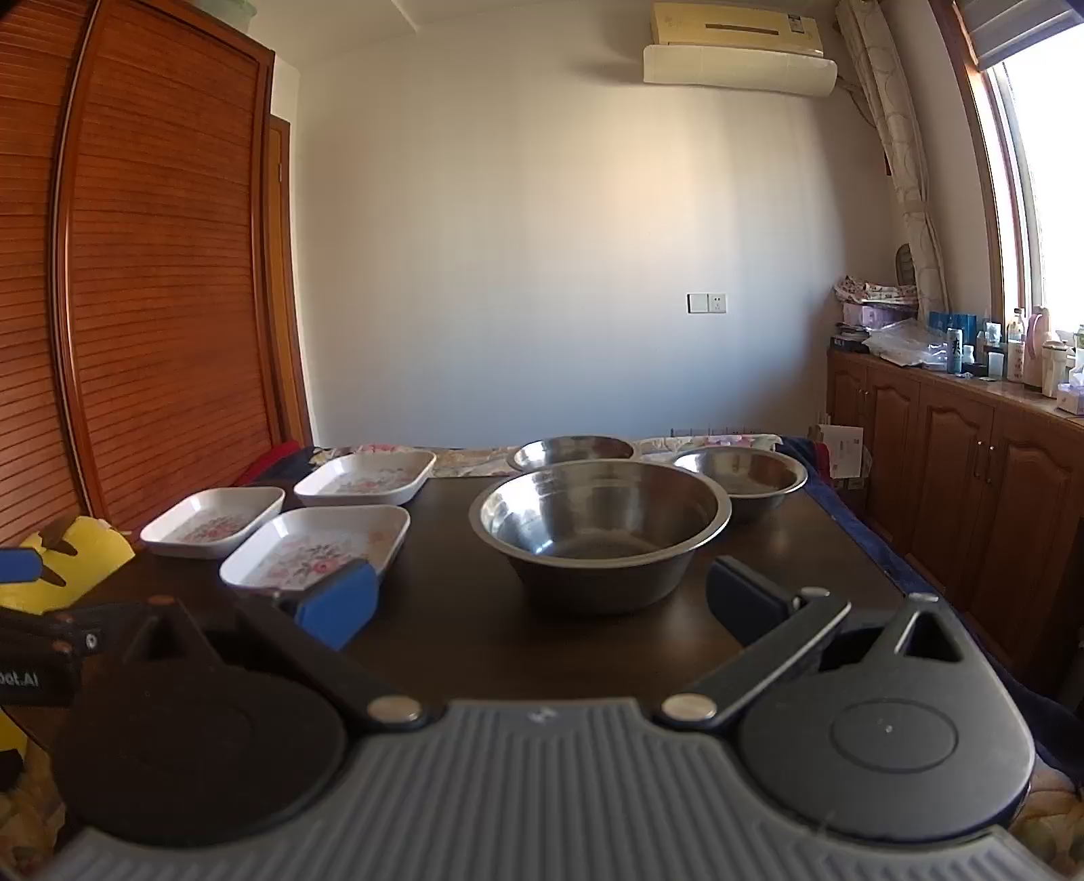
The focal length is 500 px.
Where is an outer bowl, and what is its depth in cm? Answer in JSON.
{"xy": [600, 444], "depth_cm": 50.5}
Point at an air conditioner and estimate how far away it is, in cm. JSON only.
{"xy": [705, 44], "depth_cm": 150.9}
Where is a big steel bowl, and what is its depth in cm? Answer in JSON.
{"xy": [600, 537], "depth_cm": 38.1}
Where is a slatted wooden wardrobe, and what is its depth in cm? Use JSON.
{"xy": [141, 393], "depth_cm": 80.6}
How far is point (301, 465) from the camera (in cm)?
130.9
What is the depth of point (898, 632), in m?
0.067
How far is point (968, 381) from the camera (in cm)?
106.9
